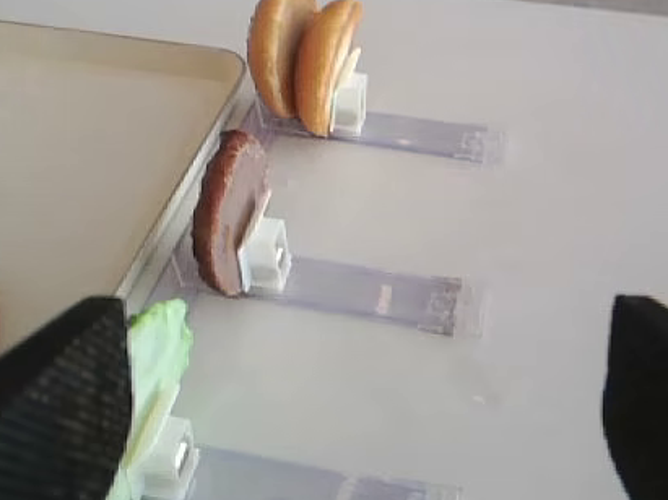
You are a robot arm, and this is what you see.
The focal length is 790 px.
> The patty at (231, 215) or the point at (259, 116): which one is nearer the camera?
The patty at (231, 215) sits closer.
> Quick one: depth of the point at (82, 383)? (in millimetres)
Its depth is about 106 mm.
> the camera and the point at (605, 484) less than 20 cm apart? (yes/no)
No.
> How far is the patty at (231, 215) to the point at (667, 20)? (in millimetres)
About 447 mm apart.
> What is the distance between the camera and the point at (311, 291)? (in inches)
Estimated at 18.3 in.
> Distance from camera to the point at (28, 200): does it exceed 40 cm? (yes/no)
Yes.
